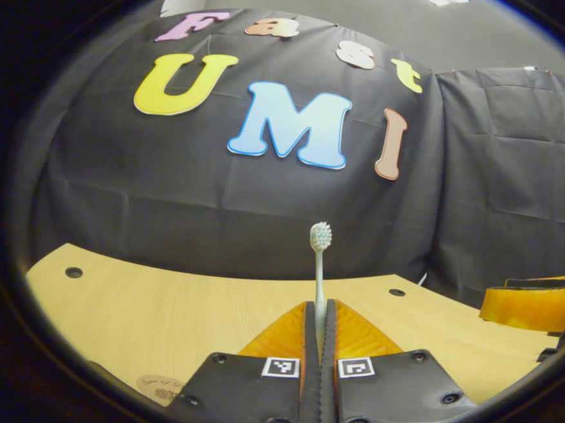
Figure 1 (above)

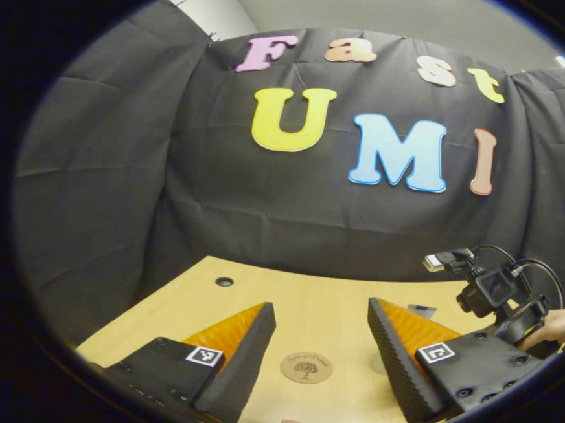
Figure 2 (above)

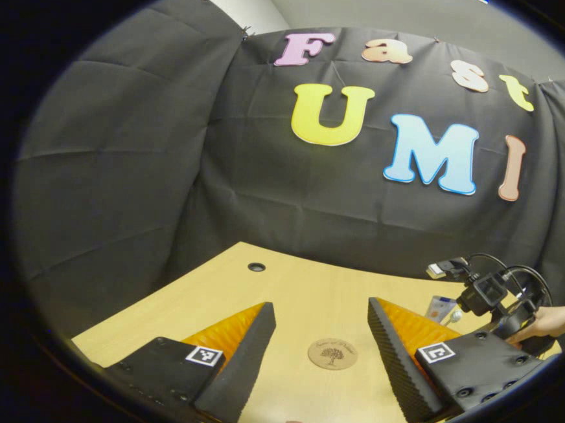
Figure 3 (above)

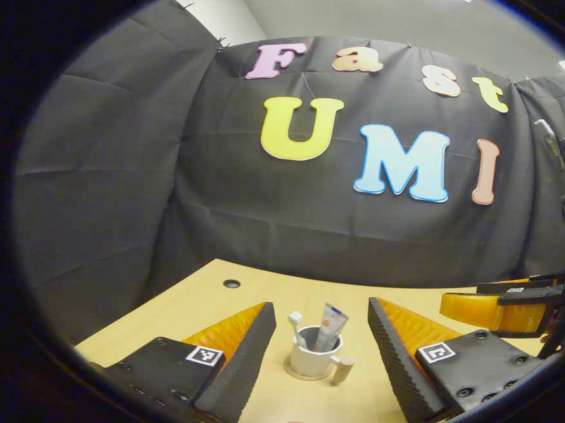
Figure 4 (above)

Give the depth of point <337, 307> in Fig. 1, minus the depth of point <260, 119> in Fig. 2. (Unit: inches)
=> -29.9 inches.
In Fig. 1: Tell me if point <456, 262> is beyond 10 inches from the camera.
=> Yes.
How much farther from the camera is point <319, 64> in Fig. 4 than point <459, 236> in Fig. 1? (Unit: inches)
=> 7.1 inches.
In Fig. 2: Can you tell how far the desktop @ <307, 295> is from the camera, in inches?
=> Approx. 25.1 inches.
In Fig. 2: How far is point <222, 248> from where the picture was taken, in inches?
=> Approx. 36.9 inches.
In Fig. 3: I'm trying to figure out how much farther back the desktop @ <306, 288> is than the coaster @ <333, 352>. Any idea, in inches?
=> Approx. 10.7 inches.
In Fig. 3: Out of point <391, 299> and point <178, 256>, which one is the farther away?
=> Point <178, 256>.
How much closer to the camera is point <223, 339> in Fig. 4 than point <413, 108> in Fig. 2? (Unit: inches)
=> 23.1 inches.
